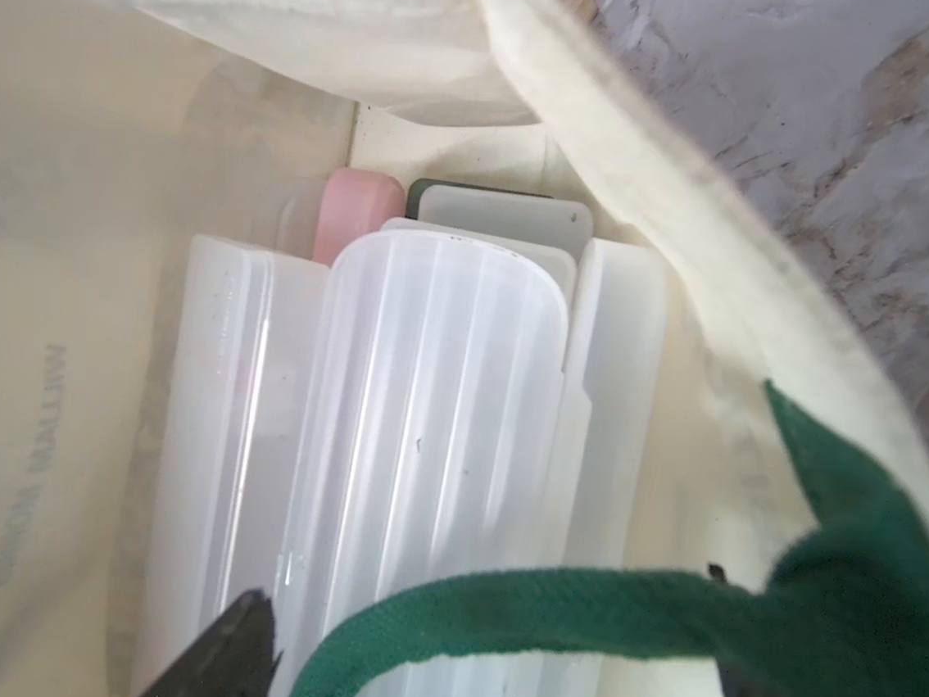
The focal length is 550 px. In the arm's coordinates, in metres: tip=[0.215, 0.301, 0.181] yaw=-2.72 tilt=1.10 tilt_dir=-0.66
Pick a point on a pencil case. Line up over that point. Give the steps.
Pencil case: pixel (442, 410)
Where the gripper would land: (795, 603)
Offset right in the image ≈ -0.032 m
Offset up in the image ≈ 0.043 m
Image right, in the arm's axes = (cos(yaw), sin(yaw)) = (cos(-2.72), sin(-2.72)) = (-0.912, -0.409)
Image up, in the arm's axes = (-sin(yaw), cos(yaw)) = (0.409, -0.912)
Move = offset right × image right + offset up × image up = -0.032 × (-0.912, -0.409) + 0.043 × (0.409, -0.912) = (0.047, -0.026) m
New position = tip + move = (0.215, 0.301) + (0.047, -0.026) = (0.262, 0.275) m
Length of the move = √(0.047² + (-0.026)²) = 0.054 m
Lined up before the move (within 0.02 m)? 0.054 ≥ 0.02, so no
